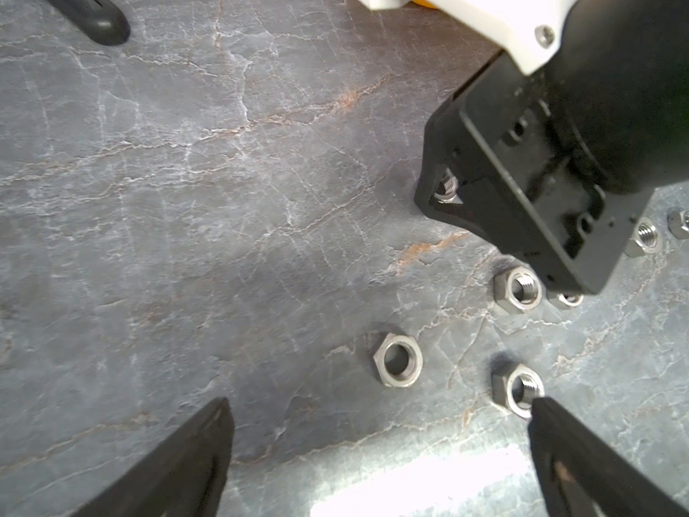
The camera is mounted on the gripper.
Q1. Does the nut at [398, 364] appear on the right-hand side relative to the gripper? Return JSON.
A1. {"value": true}

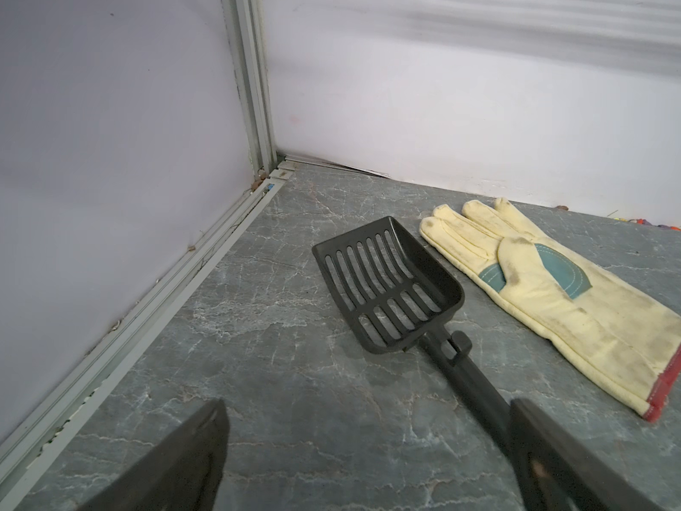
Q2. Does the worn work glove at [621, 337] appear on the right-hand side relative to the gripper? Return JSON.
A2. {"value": true}

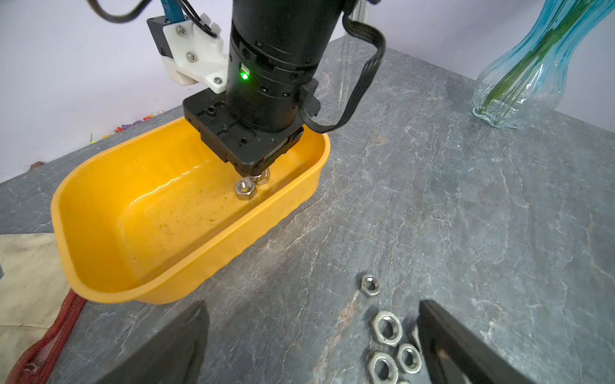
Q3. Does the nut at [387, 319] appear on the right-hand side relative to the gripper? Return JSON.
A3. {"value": true}

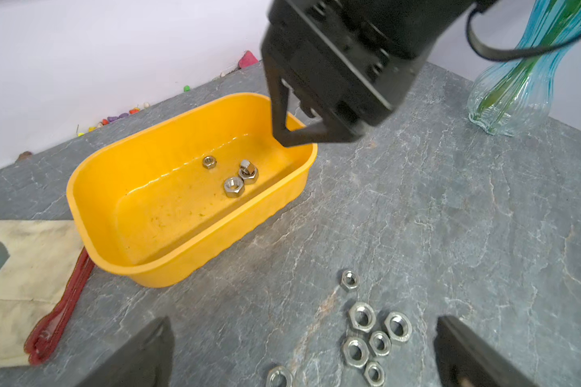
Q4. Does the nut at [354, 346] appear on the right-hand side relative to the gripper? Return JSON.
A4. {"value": true}

